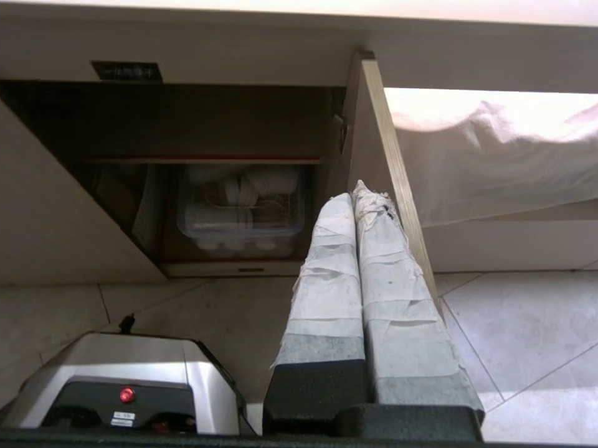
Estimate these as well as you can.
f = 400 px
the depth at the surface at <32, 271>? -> 104 centimeters
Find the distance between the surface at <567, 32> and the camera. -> 38 centimeters
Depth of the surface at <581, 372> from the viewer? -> 117 centimeters
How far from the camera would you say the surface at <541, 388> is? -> 114 centimeters
